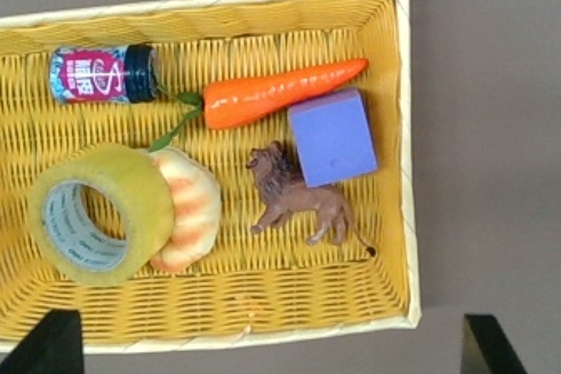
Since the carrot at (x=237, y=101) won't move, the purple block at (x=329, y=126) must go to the left in the image to meet it.
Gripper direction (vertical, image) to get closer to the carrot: up.
